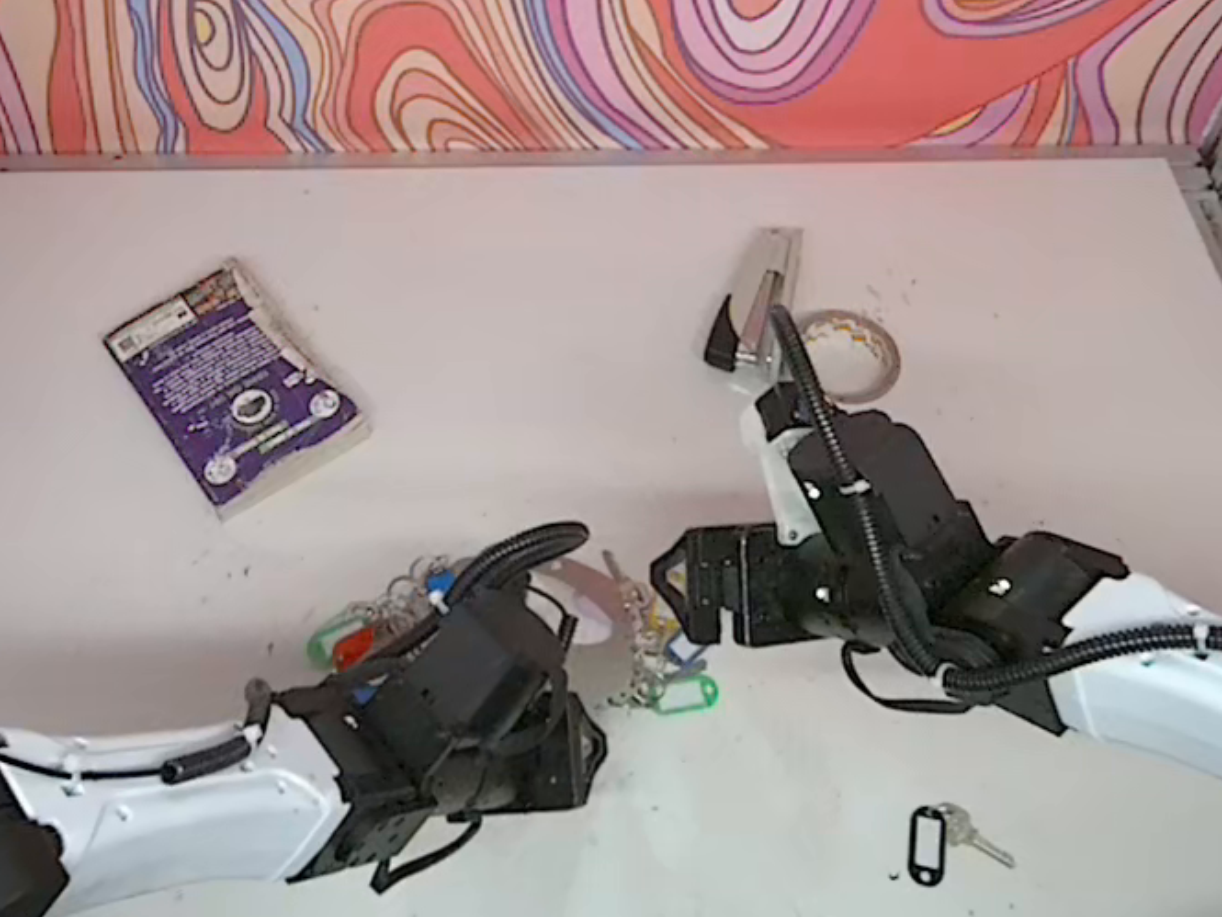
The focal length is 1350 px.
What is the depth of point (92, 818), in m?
0.485
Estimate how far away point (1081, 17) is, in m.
1.183
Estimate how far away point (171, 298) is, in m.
1.104
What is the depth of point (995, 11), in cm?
118.2
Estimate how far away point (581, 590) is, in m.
0.960
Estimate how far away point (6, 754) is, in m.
0.481
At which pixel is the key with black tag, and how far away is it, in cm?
(932, 829), 85.6 cm
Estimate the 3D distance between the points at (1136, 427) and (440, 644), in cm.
65.3
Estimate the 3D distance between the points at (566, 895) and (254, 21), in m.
0.744
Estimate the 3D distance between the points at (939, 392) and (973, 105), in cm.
32.2
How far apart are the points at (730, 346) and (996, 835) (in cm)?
40.2
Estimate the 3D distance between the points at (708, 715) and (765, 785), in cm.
5.7
